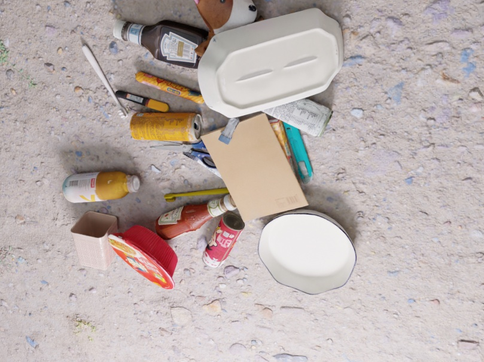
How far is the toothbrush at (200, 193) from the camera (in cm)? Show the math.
Edge pixels: (164, 198), (228, 189)
Physical span across the view: about 14.2 cm
Apparent span = sqrt((228 - 164)^2 + (198 - 189)^2) = 65 px
Focal length: about 550 px
Depth = focal length * physical span / apparent span = 550 * 14.2 / 65 = 120.2 cm
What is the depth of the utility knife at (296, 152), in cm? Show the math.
Edge pixels: (288, 123), (306, 183)
Physical span across the view: about 12.3 cm
Apparent span = sqrt((306 - 288)^2 + (183 - 123)^2) = 63 px
Depth = focal length * physical span / apparent span = 550 * 12.3 / 63 = 107.4 cm
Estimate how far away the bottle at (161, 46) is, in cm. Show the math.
Edge pixels: (113, 35), (199, 56)
Physical span across the view: about 17.2 cm
Apparent span = sqrt((199 - 113)^2 + (56 - 35)^2) = 89 px
Depth = focal length * physical span / apparent span = 550 * 17.2 / 89 = 106.3 cm
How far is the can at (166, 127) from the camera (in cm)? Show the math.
Edge pixels: (129, 127), (202, 127)
Physical span across the view: about 15.1 cm
Apparent span = 202 - 129 = 73 px
Depth = focal length * physical span / apparent span = 550 * 15.1 / 73 = 113.8 cm
